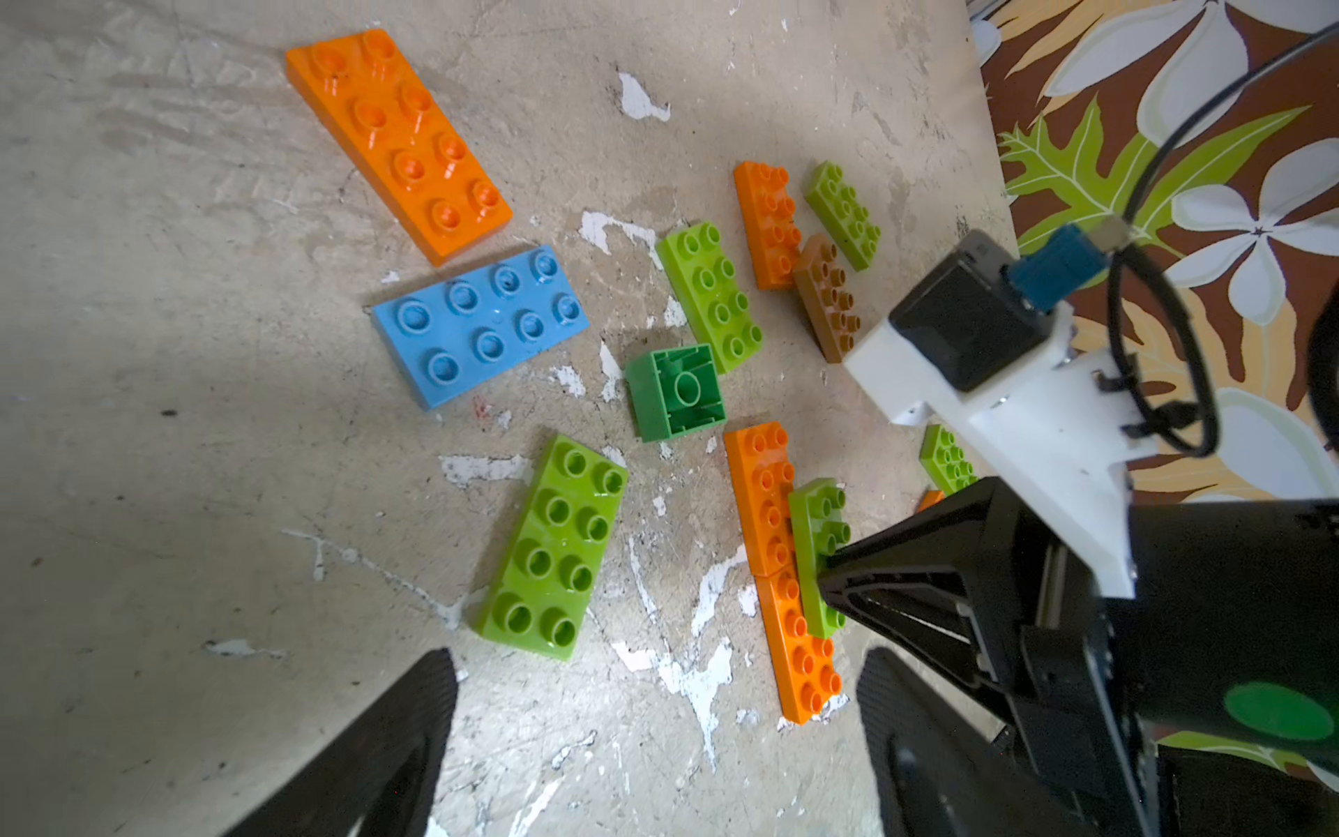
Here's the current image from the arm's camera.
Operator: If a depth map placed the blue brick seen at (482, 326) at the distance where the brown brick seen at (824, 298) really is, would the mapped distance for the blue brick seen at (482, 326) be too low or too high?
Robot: too high
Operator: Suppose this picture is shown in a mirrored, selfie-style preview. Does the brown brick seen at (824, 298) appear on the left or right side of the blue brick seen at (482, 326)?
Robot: left
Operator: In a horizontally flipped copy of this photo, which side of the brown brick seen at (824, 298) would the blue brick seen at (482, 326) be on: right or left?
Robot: right
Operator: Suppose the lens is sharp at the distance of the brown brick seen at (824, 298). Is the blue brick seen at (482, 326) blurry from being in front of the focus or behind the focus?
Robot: in front of the focus
